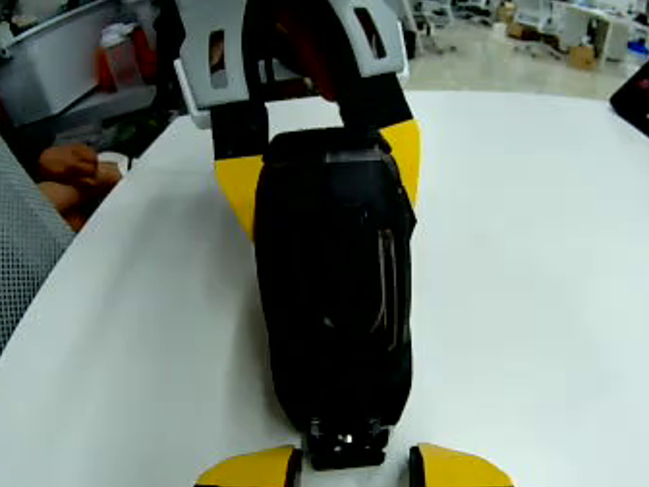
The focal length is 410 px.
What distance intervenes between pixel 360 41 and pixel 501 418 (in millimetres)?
158

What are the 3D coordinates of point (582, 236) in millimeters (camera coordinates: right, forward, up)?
(149, 204, 4)

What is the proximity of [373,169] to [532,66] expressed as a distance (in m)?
3.682

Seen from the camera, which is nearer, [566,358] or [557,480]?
[557,480]

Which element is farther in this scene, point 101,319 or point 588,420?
point 101,319

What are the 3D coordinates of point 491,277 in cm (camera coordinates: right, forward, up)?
(8.1, 18.8, -1.7)

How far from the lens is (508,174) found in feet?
0.868

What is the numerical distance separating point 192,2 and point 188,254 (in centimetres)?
13.6

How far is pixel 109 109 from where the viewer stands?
35.52 inches

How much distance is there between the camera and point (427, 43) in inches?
140.24

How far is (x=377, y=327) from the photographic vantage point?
108 mm

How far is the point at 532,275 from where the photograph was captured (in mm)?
185

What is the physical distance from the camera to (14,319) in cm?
20.7

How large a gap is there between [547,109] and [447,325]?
1.079 ft

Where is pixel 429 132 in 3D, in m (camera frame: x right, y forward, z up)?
(0.088, 0.330, 0.094)

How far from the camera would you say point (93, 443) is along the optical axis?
5.15 inches

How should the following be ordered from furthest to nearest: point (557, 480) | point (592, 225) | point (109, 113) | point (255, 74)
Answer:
point (109, 113) → point (592, 225) → point (255, 74) → point (557, 480)

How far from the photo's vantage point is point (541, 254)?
19.6 centimetres

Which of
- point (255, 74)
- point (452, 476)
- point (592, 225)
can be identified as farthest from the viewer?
point (592, 225)

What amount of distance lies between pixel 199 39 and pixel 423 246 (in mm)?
148

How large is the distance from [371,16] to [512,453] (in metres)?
0.177

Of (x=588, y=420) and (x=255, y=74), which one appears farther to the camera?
(x=255, y=74)

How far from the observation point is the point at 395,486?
0.116 metres
